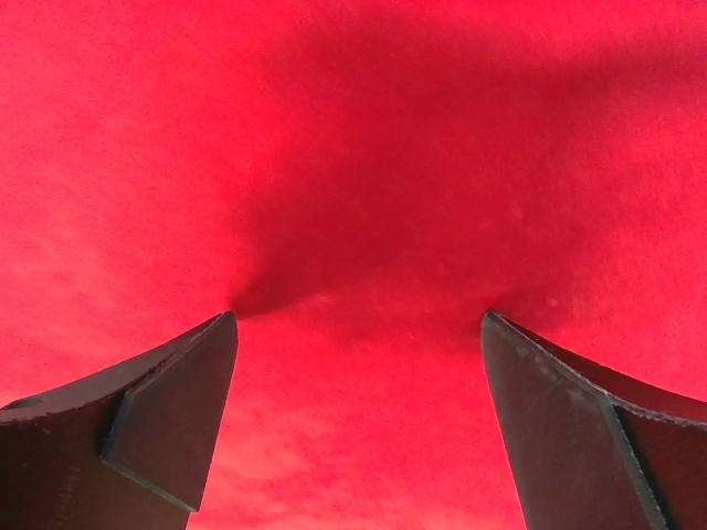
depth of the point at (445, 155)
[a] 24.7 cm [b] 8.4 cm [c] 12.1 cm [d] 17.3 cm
[c] 12.1 cm
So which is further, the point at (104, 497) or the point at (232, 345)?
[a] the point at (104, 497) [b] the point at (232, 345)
[b] the point at (232, 345)
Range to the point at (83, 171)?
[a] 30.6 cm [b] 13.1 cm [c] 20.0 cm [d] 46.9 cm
[b] 13.1 cm
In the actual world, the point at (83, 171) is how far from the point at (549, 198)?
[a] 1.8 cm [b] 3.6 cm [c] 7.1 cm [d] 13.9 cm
[d] 13.9 cm
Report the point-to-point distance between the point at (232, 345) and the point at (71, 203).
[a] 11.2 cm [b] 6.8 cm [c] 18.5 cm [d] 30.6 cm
[b] 6.8 cm
